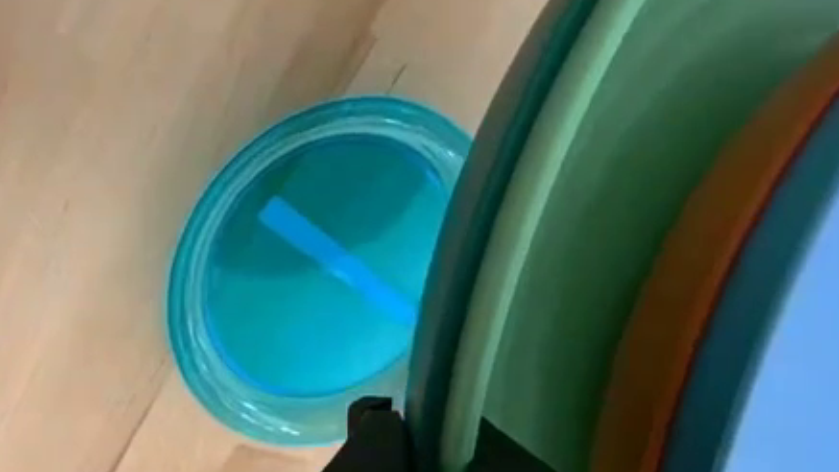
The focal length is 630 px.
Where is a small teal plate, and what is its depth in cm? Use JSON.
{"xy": [310, 269], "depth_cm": 26.0}
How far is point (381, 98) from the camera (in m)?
0.244
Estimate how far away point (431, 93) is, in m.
0.255
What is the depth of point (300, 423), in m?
0.294
